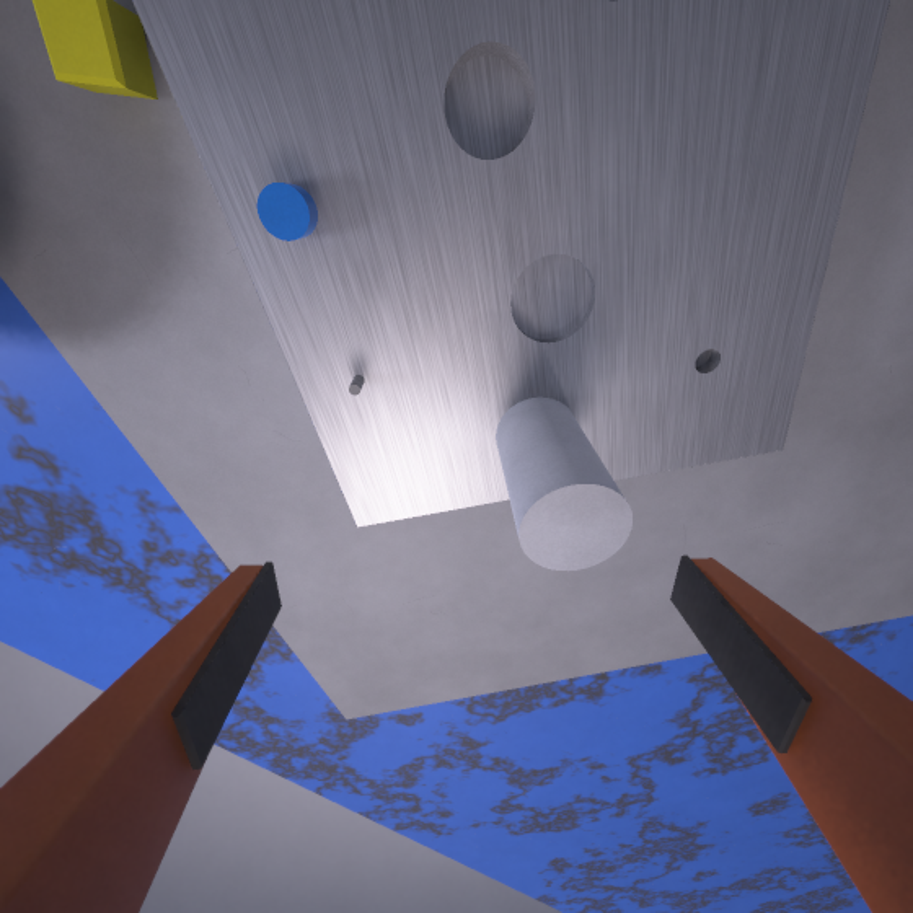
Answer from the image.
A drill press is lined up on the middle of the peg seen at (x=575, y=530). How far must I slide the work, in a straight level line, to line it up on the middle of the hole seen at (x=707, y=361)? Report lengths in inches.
2.7 in.
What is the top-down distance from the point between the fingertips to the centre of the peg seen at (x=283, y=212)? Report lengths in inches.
3.3 in.
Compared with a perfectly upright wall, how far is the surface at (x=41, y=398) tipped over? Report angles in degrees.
90 deg.
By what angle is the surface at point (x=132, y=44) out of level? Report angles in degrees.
90 deg.
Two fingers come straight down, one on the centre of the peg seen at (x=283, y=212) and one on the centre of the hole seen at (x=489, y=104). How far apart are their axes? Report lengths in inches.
2.5 in.
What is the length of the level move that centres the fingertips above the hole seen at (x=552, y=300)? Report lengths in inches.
2.0 in.
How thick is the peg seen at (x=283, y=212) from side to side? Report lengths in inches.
0.6 in.
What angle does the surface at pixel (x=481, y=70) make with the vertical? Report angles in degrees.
90 deg.
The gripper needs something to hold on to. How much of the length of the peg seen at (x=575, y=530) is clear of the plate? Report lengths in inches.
2.3 in.
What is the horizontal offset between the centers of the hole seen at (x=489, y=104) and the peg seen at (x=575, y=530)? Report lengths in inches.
4.2 in.
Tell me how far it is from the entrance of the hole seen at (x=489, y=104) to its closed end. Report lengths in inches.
0.5 in.
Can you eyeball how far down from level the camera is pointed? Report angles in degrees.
59 deg.
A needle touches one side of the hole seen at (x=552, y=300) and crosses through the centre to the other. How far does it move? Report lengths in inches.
1.1 in.
